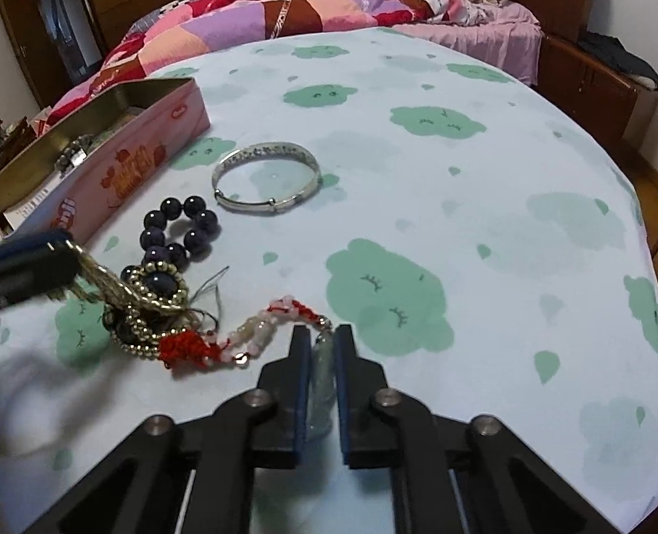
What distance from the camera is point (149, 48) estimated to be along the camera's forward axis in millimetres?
709

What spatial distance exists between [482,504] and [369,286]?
0.335ft

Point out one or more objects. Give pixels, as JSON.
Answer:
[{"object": "red-and-pink beaded string", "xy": [234, 334]}]

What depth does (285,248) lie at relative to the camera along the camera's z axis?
0.528 ft

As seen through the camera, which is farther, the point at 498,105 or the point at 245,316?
the point at 498,105

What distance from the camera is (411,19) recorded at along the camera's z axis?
2.911 feet

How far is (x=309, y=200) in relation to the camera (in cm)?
18.0

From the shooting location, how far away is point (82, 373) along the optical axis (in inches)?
4.84

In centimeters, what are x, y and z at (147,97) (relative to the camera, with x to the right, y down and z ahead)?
(-19.0, -17.7, 26.7)

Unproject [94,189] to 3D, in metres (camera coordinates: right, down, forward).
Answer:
(-0.158, -0.051, 0.173)

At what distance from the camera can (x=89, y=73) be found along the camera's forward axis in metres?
2.814

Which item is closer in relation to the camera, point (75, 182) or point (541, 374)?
point (541, 374)

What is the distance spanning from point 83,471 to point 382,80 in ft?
1.161

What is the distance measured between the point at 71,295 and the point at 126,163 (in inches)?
3.97

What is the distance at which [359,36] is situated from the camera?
1.111 feet

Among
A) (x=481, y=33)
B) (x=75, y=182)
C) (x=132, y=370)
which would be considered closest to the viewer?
(x=132, y=370)

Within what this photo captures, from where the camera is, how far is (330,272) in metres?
0.149

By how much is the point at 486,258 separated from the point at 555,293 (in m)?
0.038
